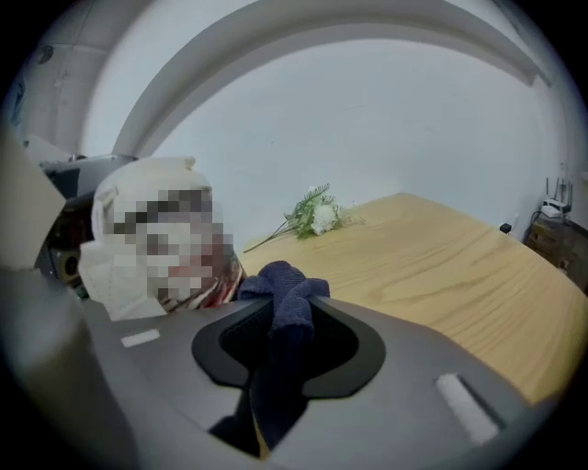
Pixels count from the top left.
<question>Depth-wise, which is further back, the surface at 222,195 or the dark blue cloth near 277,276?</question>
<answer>The surface at 222,195</answer>
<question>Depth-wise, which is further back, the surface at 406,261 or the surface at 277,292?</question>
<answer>The surface at 406,261</answer>
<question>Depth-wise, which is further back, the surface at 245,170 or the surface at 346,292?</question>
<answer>The surface at 245,170</answer>
